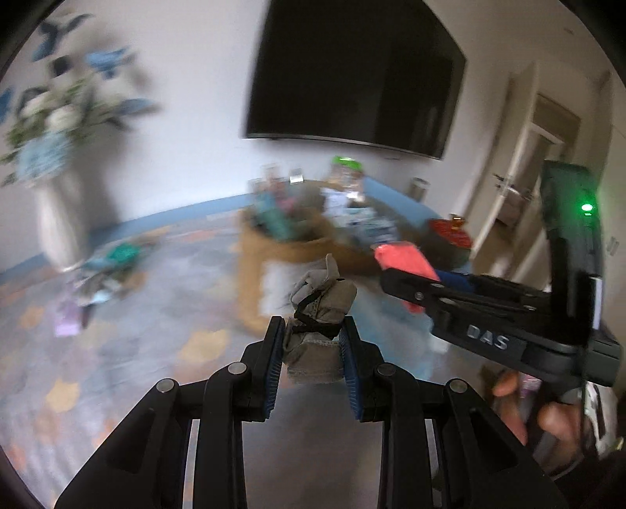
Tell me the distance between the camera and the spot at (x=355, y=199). Around 480 millimeters
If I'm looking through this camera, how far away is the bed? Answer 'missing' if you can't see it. missing
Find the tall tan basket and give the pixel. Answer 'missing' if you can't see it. (x=274, y=266)
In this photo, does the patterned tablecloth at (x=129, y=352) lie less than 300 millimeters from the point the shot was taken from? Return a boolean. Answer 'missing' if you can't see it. True
